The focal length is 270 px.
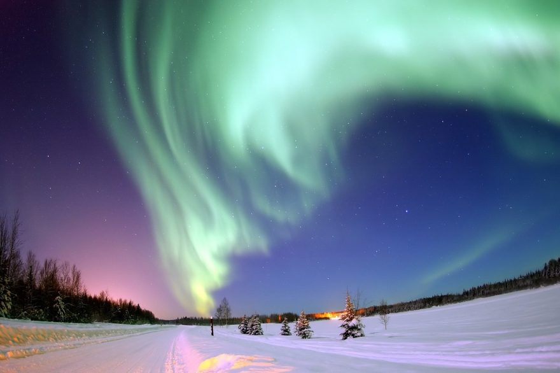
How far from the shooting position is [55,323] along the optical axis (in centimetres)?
3098

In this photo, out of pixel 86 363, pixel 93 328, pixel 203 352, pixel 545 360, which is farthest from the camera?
pixel 93 328

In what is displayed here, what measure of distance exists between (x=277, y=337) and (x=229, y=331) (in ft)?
97.3

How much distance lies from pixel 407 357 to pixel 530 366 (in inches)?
171

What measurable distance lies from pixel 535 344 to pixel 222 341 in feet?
62.6

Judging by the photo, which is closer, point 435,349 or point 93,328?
point 435,349

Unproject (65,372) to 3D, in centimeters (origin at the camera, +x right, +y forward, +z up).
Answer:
(-689, 877, -597)

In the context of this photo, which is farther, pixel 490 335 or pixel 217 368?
pixel 490 335

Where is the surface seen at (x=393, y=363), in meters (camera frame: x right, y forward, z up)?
(3.76, 9.05, -5.87)

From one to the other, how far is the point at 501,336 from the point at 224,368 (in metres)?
17.4

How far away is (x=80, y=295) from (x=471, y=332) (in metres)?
75.6

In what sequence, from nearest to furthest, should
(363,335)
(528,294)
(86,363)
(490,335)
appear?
(86,363)
(490,335)
(363,335)
(528,294)

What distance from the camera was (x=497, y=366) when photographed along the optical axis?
818 cm

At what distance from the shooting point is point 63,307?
4759cm

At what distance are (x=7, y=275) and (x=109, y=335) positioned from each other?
16733mm

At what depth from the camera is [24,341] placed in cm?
1659

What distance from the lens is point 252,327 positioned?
1938 inches

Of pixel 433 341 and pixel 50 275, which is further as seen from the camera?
pixel 50 275

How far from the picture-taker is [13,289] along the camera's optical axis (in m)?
38.3

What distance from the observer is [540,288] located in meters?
66.2

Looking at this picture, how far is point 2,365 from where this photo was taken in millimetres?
9773

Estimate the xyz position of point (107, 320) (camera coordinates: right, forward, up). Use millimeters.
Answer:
(-48999, 77812, -38131)

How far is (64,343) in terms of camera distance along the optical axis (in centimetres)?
1866
